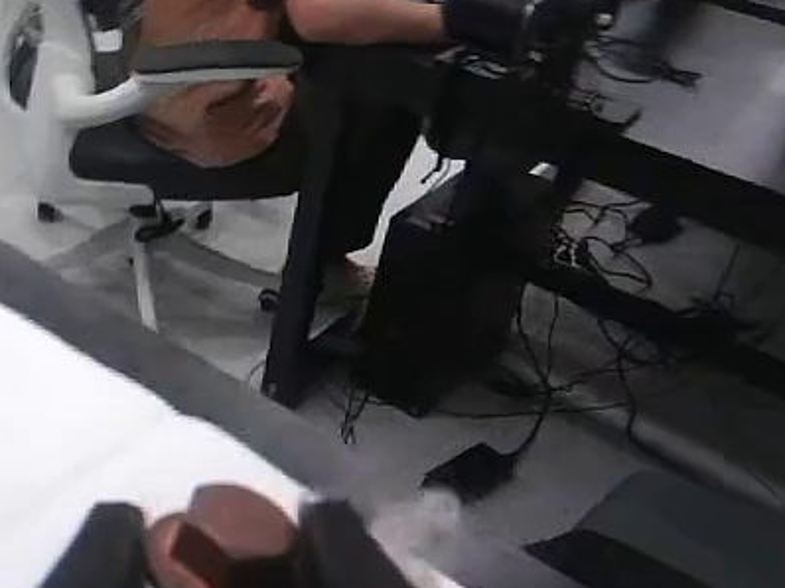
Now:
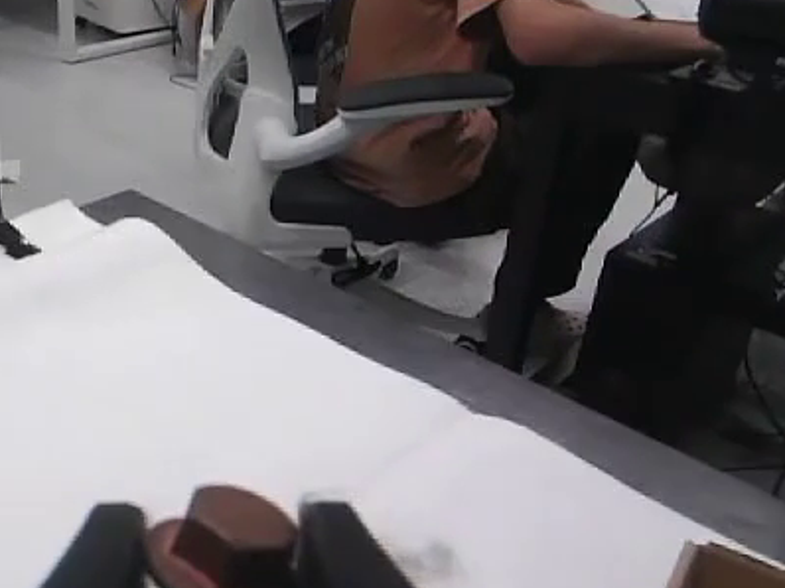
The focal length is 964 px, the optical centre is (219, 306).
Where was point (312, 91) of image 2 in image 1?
[119, 39]
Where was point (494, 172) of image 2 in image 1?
[287, 137]
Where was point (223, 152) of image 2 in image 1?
[23, 104]
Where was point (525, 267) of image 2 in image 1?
[313, 231]
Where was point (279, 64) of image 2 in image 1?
[72, 19]
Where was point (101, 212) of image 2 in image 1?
out of view
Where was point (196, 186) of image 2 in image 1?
[12, 126]
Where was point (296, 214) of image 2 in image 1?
[96, 171]
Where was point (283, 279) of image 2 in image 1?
[20, 273]
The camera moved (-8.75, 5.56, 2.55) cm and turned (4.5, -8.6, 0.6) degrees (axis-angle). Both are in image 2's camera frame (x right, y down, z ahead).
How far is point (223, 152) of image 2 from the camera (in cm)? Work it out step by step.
Match in image 1: (23, 104)
Lens distortion: small
Corrected for the turn = (23, 104) rotated by (-4.5, 8.6, -0.6) degrees = (170, 186)
Parallax in x = 170 - 223 = -53 px
Pixels from centre = 170 - 219 = -49 px
Depth = (focal length * move right - pixels from centre * move ahead) / parallax = (964 * (-8.75) - (-49) * 2.55) / (-53) = (-8435 - (-124.95)) / (-53) = -8310.05 / (-53) = 156.8 cm
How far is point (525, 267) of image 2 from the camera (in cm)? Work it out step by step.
Match in image 1: (313, 231)
Lens distortion: small
Corrected for the turn = (313, 231) rotated by (-4.5, 8.6, -0.6) degrees = (461, 304)
Parallax in x = 461 - 525 = -64 px
Pixels from centre = 461 - 219 = 242 px
Depth = (focal length * move right - pixels from centre * move ahead) / parallax = (964 * (-8.75) - 242 * 2.55) / (-64) = (-8435 - 617.1) / (-64) = -9052.1 / (-64) = 141.4 cm
